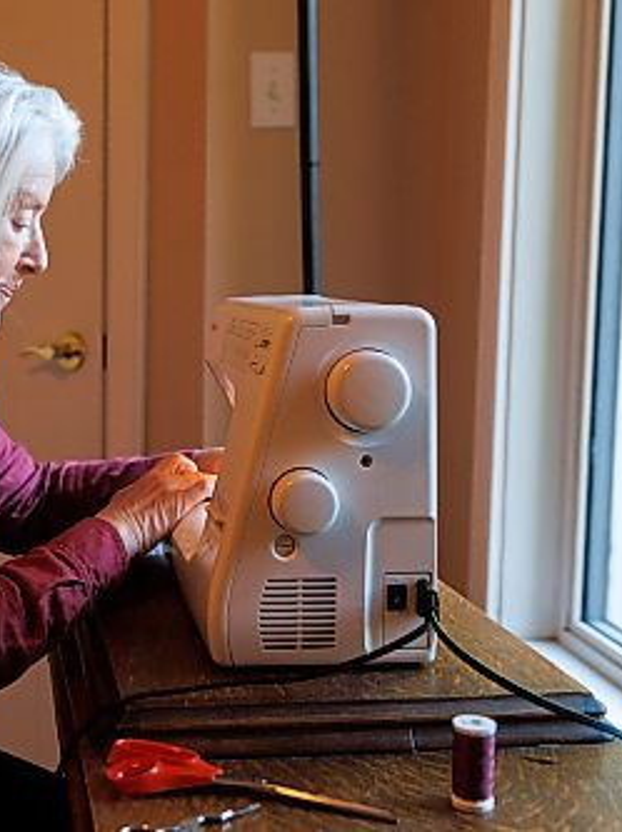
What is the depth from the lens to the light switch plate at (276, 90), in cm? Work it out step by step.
Edge pixels: (274, 51), (274, 128)
Actual span across the view: about 12.0 cm
Apparent span = 128 - 51 = 77 px
Focal length: about 1360 px
Distance = focal length * actual span / apparent span = 1360 * 12.0 / 77 = 211.9 cm
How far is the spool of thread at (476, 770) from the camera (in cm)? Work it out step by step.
Edge pixels: (474, 714), (472, 813)
Actual span across the view: about 6.6 cm
Apparent span = sqrt((474 - 472)^2 + (813 - 714)^2) = 99 px
Distance = focal length * actual span / apparent span = 1360 * 6.6 / 99 = 90.7 cm
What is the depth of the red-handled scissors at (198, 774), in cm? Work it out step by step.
Edge pixels: (106, 781), (385, 810)
Actual span across the view: about 19.5 cm
Apparent span = sqrt((385 - 106)^2 + (810 - 781)^2) = 281 px
Distance = focal length * actual span / apparent span = 1360 * 19.5 / 281 = 94.4 cm
